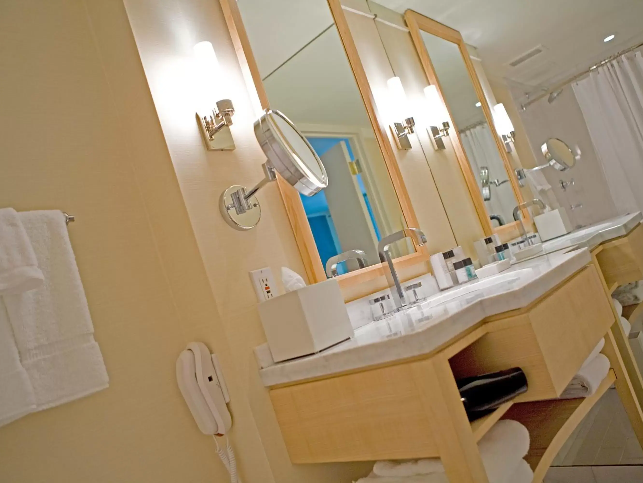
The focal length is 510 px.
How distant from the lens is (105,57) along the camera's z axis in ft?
4.13

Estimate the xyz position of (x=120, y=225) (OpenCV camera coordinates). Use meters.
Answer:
(-0.47, -0.04, 1.18)

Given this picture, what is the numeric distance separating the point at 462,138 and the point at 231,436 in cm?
207

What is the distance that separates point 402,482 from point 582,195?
3.73 metres

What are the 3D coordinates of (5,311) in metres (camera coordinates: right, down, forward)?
(-0.57, 0.13, 0.91)

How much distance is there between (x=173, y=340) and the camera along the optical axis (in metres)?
1.19

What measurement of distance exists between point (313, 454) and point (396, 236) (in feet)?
2.27

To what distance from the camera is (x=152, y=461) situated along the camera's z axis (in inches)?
42.2

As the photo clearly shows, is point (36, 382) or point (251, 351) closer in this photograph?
point (36, 382)

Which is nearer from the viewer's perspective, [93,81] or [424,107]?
[93,81]

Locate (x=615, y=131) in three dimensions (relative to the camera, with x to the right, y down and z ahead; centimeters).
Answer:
(214, -79, 366)

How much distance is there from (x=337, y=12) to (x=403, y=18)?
0.79 metres

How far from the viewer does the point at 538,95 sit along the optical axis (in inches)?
164

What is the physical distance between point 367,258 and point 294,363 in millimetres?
609

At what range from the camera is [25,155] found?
3.54 ft

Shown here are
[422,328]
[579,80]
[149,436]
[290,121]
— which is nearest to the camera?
[422,328]

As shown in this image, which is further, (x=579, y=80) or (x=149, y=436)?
(x=579, y=80)

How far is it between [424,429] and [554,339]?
375 millimetres

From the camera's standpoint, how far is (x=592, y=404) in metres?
1.30

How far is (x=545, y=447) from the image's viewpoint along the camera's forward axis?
1.14 meters

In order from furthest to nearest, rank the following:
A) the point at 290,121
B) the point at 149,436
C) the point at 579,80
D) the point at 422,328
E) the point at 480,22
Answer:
the point at 579,80, the point at 480,22, the point at 290,121, the point at 149,436, the point at 422,328

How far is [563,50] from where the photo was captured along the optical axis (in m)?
3.70

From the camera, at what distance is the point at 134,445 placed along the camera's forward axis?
3.47 ft
